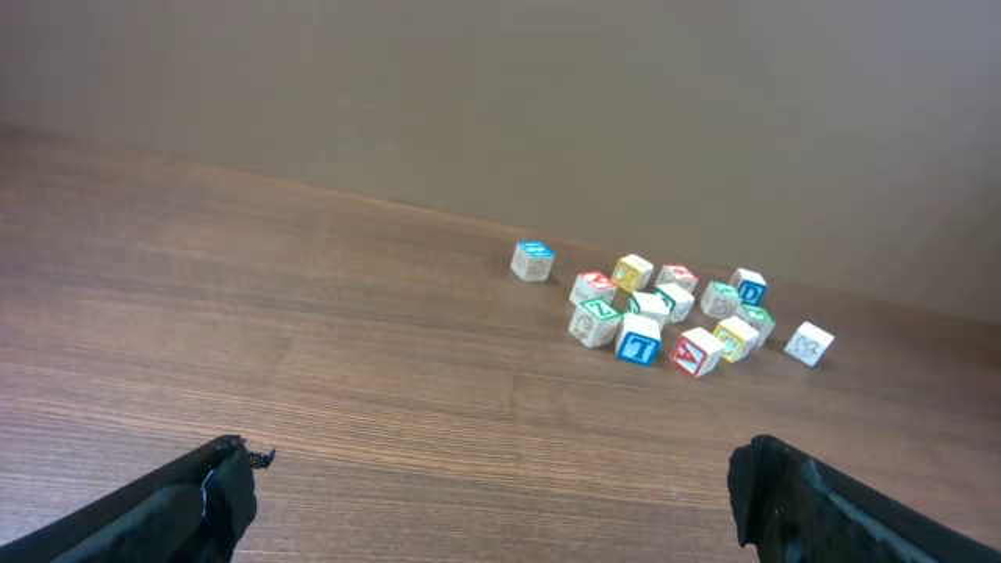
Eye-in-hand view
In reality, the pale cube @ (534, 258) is 3.9 centimeters wide.
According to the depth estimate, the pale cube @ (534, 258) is 49.9 centimeters from the camera.
